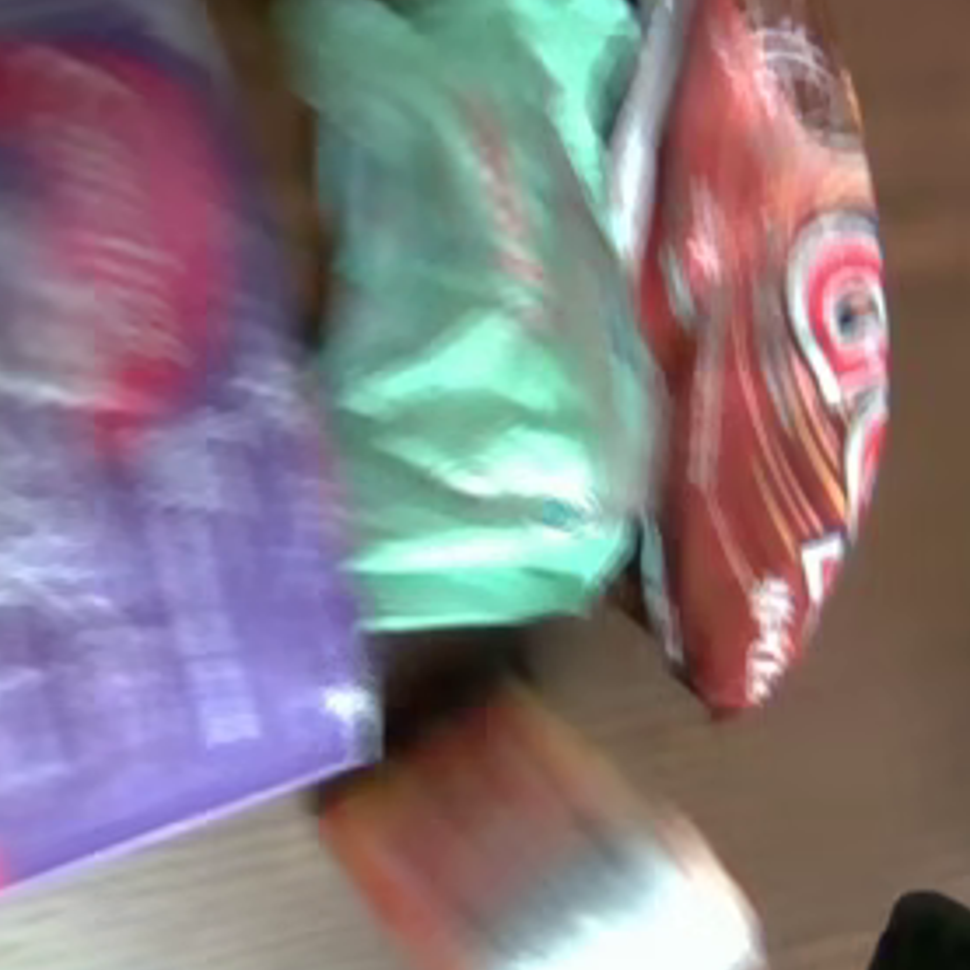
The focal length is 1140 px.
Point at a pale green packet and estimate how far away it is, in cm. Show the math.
Pixel: (453, 78)
Endpoints: (335, 304), (621, 275)
Size in pixels = √((621 − 335)² + (304 − 275)²) = 287 px
True size ≈ 5.0 cm
Depth = focal length × true size ÷ size in pixels = 1140 × 5.0 ÷ 287 = 19.9 cm
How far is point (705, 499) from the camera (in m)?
0.223
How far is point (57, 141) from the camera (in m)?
0.151
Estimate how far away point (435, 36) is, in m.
0.187
